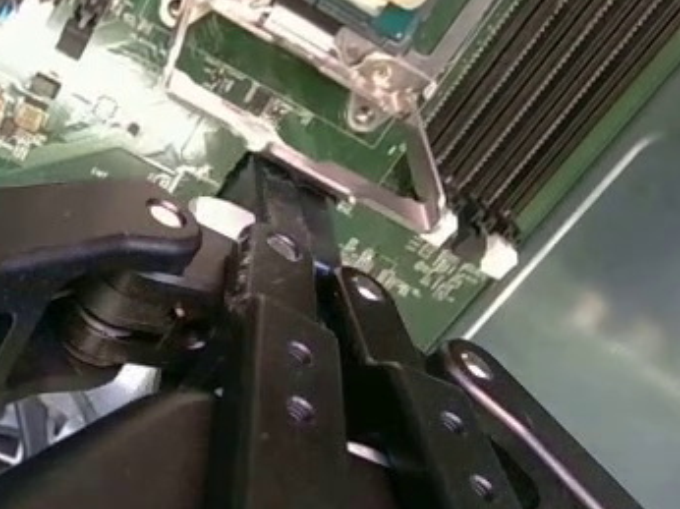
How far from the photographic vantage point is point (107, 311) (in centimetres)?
10.5

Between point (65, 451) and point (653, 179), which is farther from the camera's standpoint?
point (653, 179)

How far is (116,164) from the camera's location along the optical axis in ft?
0.68

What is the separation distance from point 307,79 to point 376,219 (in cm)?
4.6

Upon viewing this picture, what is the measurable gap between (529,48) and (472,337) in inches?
3.37

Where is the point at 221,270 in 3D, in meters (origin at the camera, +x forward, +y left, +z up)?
(0.121, 0.019, -0.002)

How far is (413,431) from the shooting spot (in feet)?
0.31

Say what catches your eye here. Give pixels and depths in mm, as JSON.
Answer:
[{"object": "thin metal lever", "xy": [427, 175], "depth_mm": 207}]

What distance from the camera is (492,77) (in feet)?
0.68

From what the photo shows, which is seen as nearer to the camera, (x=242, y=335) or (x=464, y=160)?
(x=242, y=335)

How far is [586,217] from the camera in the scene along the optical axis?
22.3cm

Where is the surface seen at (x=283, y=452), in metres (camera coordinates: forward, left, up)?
(0.075, 0.005, -0.019)

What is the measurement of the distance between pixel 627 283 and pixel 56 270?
0.15m

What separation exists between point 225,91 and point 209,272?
9.4 centimetres

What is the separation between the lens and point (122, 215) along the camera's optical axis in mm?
107

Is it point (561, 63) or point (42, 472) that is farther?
point (561, 63)

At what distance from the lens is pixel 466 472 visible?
89mm

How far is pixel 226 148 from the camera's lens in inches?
8.23
